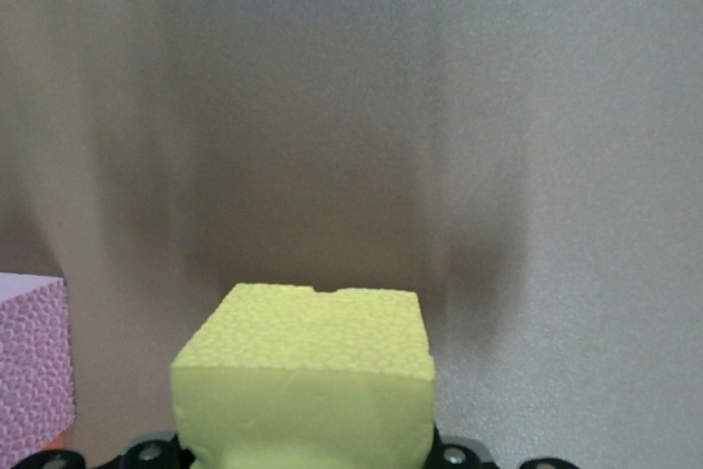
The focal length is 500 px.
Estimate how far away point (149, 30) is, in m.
0.166
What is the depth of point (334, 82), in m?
0.160
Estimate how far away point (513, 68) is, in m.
0.151
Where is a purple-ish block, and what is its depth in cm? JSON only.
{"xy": [1, 369], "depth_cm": 16.1}
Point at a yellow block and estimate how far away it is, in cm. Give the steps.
Pixel: (303, 386)
Edges: (175, 412), (433, 412)
Span in the image = 433 − 175 = 258 px
Real span ≈ 5.9 cm
Distance = focal length × real span / span in the image = 500 × 5.9 / 258 = 11.4 cm
